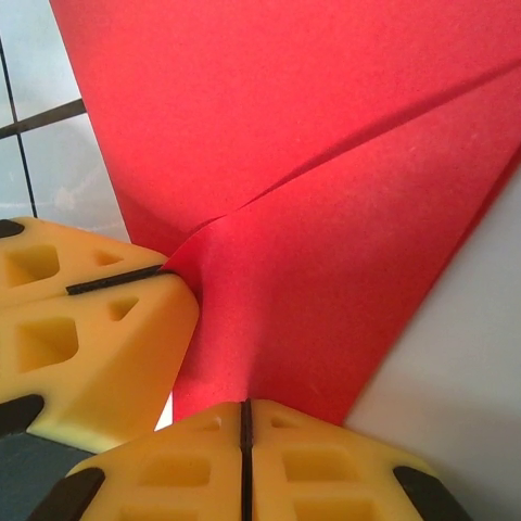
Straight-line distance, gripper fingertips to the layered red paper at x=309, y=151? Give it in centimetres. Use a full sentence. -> The distance from the fingertips to the layered red paper at x=309, y=151 is 5.9 cm.
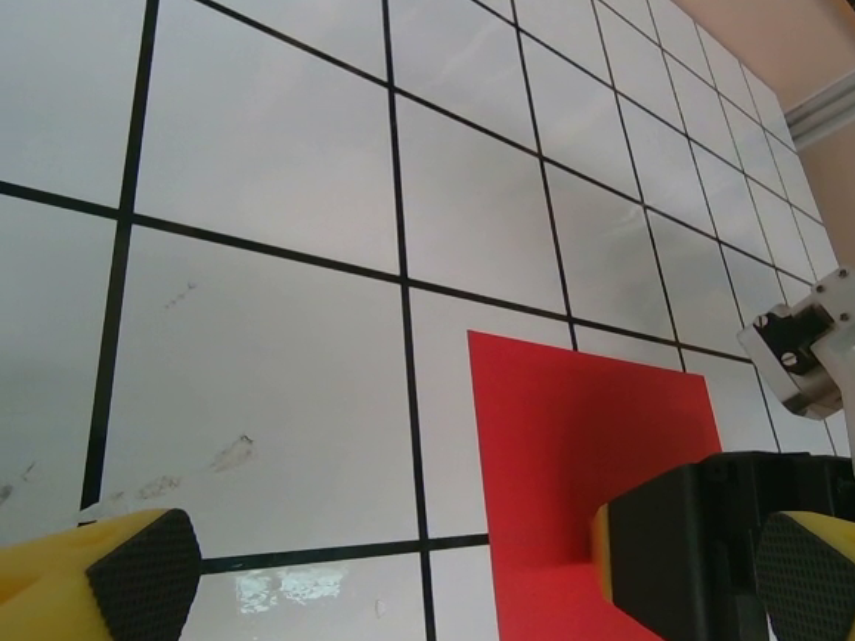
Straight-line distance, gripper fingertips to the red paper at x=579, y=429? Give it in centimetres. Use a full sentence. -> The distance from the fingertips to the red paper at x=579, y=429 is 18.5 cm.
